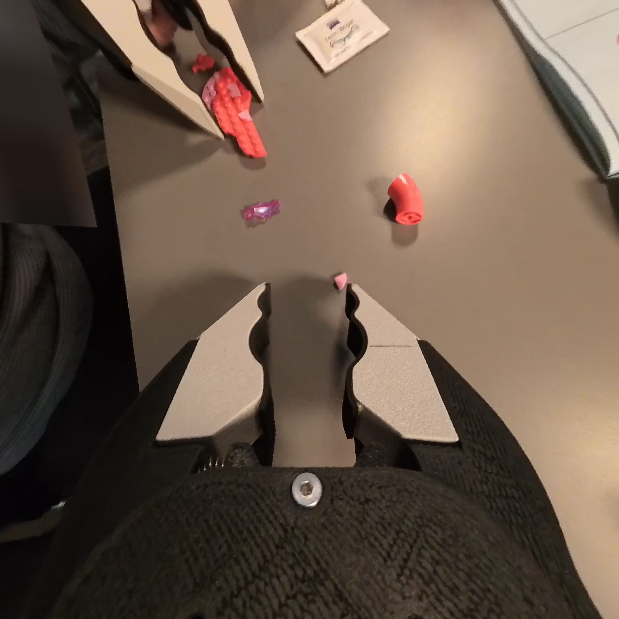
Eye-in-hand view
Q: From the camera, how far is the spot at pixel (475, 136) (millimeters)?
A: Roughly 164 millimeters
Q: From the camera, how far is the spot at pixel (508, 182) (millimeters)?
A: Roughly 154 millimeters
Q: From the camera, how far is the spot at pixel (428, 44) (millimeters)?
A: Roughly 184 millimeters
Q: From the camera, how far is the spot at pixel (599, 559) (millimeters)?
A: Roughly 115 millimeters
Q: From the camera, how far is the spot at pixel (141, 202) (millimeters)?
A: Roughly 214 millimeters
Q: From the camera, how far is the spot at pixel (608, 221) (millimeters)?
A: Roughly 139 millimeters
